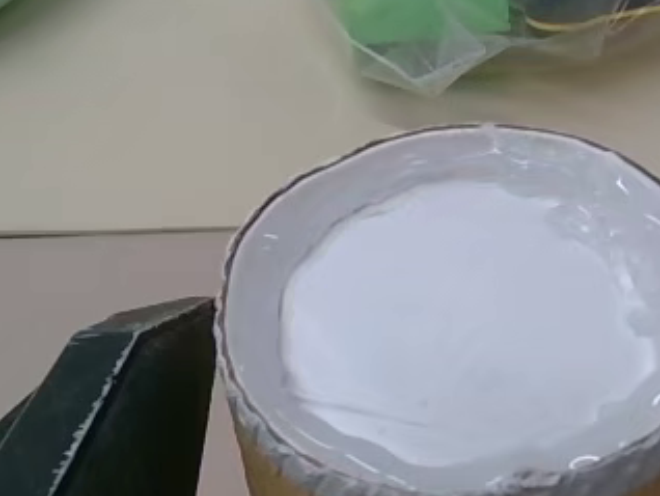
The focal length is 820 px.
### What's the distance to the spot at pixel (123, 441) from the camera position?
71 millimeters

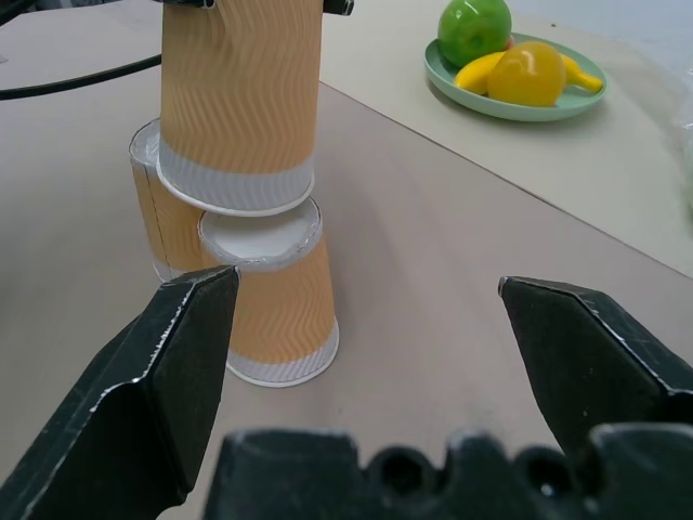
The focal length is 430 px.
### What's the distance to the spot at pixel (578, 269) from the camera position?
284 millimeters

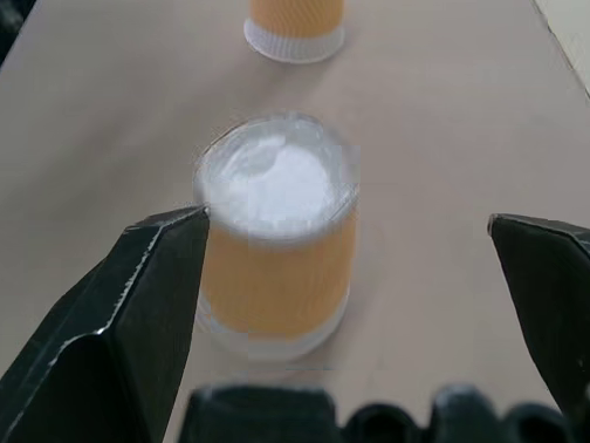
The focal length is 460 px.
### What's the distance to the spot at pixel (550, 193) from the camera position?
257 millimeters

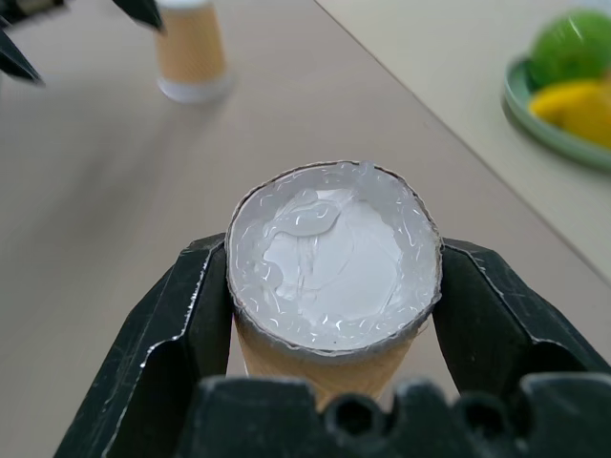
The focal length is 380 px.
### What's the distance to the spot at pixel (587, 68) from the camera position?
367 millimeters

